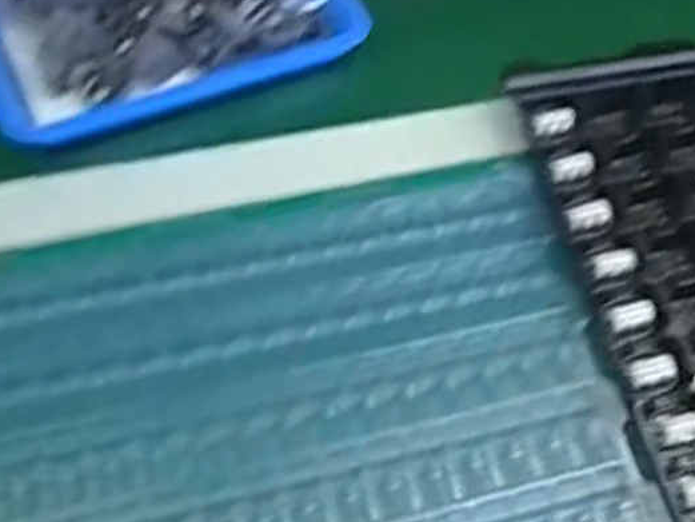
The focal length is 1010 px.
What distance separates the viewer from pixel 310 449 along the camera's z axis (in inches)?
18.78

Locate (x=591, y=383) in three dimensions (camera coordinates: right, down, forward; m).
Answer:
(0.122, 0.061, 0.491)

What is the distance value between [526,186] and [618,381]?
12.4 cm

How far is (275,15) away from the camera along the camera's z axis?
25.39 inches

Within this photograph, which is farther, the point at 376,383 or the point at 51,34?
the point at 51,34

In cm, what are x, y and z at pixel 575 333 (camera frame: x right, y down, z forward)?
(11.7, 3.7, 50.6)

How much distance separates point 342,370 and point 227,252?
9.0 cm

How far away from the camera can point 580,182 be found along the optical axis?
1.820ft

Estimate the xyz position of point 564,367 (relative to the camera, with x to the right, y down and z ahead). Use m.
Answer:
(0.109, 0.053, 0.496)

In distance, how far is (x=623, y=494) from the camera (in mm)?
458

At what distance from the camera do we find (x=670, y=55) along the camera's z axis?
59.6cm

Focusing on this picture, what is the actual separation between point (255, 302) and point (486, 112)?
18.1cm

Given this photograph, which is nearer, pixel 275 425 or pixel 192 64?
pixel 275 425

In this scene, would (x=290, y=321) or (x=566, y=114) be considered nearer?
(x=290, y=321)

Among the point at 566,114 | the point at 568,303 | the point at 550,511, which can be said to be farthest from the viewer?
the point at 566,114

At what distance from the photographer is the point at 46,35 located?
629 mm

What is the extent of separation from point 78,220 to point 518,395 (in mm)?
268

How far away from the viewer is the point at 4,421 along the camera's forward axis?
49.4cm

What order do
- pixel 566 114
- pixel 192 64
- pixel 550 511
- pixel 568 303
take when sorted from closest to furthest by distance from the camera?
pixel 550 511, pixel 568 303, pixel 566 114, pixel 192 64

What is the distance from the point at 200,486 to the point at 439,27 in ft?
2.19

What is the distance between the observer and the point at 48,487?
18.74 inches

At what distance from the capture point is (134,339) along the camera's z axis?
0.51 meters

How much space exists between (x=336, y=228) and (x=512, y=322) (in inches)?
4.19
